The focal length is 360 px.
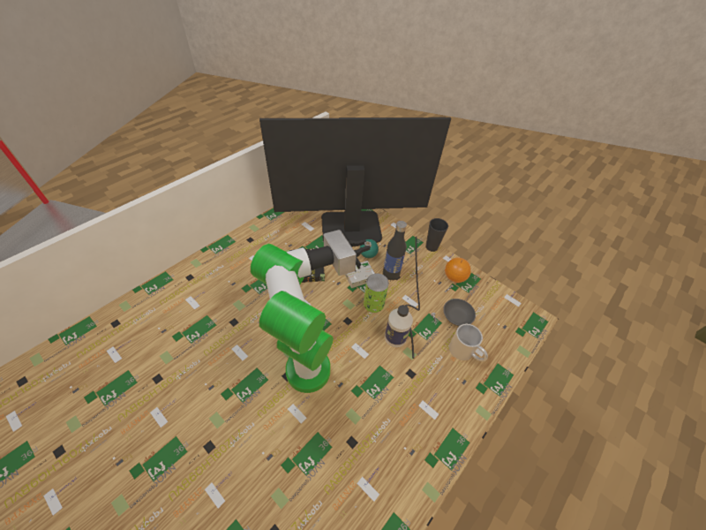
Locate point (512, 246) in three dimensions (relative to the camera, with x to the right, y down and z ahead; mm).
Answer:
(1122, -127, 2517)

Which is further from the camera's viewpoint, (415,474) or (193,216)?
(193,216)

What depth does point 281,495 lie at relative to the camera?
2.618 ft

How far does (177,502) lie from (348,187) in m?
0.938

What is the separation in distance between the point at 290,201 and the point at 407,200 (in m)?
0.409

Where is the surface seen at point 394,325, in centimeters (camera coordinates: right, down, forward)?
(11.3, 16.3, 96.6)

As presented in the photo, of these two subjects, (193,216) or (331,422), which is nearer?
(331,422)

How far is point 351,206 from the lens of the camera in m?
1.233

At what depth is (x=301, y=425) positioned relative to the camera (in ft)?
2.933

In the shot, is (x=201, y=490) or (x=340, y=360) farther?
(x=340, y=360)

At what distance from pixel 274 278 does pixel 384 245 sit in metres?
0.596

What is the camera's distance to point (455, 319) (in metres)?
1.111

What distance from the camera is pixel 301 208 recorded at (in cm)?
125.3

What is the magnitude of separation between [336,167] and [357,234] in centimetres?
27.8

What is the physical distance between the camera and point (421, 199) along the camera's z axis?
1275 mm

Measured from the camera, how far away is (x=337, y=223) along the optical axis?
135.4 centimetres

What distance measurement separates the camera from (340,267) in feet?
2.889
